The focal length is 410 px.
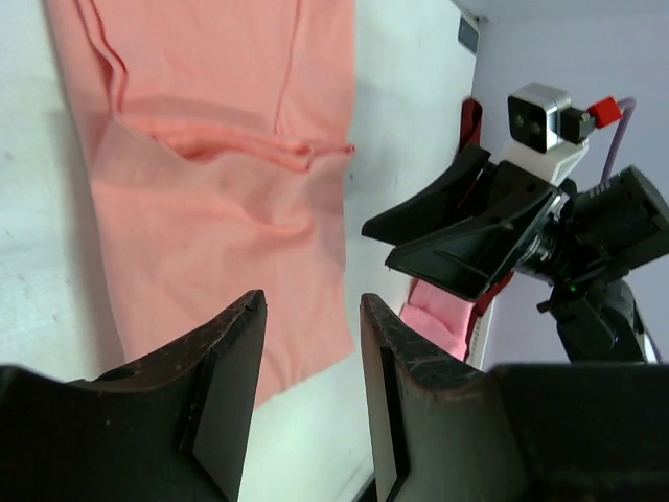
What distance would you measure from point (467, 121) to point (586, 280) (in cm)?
40.7

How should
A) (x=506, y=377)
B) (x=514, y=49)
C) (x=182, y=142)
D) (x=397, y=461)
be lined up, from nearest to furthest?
(x=506, y=377), (x=397, y=461), (x=182, y=142), (x=514, y=49)

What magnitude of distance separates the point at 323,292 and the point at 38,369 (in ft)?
0.647

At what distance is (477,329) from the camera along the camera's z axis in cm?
82.3

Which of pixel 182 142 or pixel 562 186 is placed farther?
pixel 562 186

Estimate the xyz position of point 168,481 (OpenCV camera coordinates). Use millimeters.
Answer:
(-26, 38, 68)

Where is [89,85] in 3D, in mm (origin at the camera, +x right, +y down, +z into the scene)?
(-103, -74, 177)

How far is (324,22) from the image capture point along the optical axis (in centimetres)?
28.3

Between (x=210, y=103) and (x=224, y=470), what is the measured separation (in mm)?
198

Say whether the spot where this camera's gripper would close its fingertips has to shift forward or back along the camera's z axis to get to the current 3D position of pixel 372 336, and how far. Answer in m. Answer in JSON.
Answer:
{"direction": "back", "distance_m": 0.046}

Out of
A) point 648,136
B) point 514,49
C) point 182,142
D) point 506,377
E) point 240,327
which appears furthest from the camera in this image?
point 514,49

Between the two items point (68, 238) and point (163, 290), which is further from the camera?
point (163, 290)

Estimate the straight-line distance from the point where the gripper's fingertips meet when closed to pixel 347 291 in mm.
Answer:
301

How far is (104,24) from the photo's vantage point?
0.176m

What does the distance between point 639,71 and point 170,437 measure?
2.610 ft

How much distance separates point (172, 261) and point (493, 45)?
707 millimetres

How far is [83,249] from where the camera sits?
19.7 cm

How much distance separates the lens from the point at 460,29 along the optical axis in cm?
58.4

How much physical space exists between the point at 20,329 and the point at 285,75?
20.9cm

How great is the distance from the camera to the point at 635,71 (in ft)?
2.005

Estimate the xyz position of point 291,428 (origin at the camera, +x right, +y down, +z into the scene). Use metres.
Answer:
(-0.036, 0.173, 0.409)

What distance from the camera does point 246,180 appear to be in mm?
249

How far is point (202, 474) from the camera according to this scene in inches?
3.06

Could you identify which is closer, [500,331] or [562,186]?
[562,186]

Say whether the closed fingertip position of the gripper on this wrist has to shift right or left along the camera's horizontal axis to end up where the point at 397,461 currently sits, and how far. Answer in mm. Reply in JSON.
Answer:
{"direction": "right", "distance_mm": 18}

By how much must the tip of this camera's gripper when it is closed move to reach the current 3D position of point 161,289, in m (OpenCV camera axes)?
(-0.086, 0.002, 0.077)

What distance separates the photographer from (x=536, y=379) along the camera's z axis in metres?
0.034
